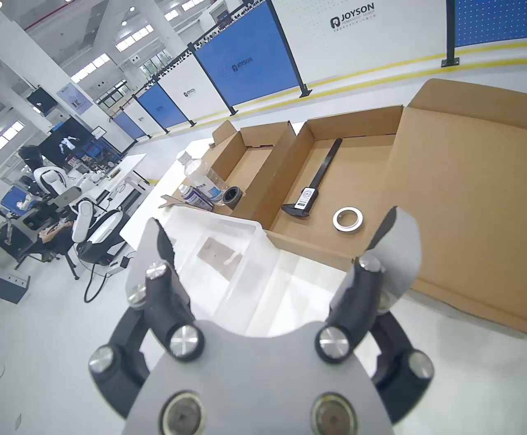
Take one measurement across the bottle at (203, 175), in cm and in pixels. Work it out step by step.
Physical span ~ 6.3 cm
Edge pixels: (194, 185), (211, 168)
Span in pixels = sqrt((211 - 194)**2 + (185 - 168)**2) = 24 px
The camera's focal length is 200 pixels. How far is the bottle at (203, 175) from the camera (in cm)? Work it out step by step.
Distance from the camera = focal length * physical span / span in pixels = 200 * 6.3 / 24 = 52.5 cm
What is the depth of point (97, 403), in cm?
127.1
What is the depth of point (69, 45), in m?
4.200
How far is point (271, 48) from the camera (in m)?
2.257
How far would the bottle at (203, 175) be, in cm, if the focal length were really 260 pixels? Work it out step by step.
Distance from the camera = focal length * physical span / span in pixels = 260 * 6.3 / 24 = 68.2 cm
